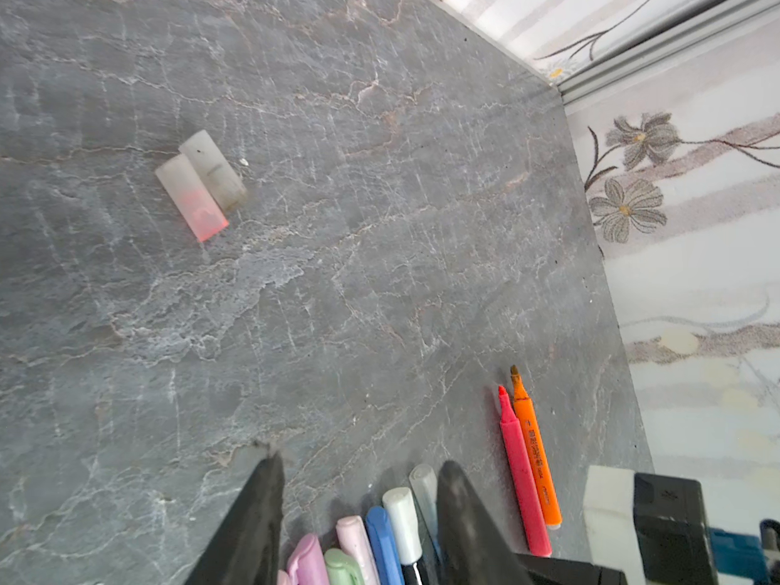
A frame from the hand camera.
I'd like to know the vertical offset, gripper frame, from my fingers' line to the pinkish pen cap @ (307, 567).

down: 0.117 metres

I'd like to know the vertical offset, gripper frame, from my fingers' line to the white cap @ (399, 500).

down: 0.130 metres

I'd like to know the vertical offset, gripper frame, from my fingers' line to the translucent whitish pen cap @ (178, 175).

up: 0.028 metres

how far ahead of the gripper tips is the pinkish pen cap @ (307, 567) along its axis

around 0.042 metres

Is the tool tip left of the white cap @ (399, 500)? Reply YES or NO.

YES

Measure the sideways offset of the pinkish pen cap @ (307, 567) from the jaws.

left: 0.022 metres

Which way is the translucent whitish pen cap @ (178, 175) from the gripper, left or right?

left

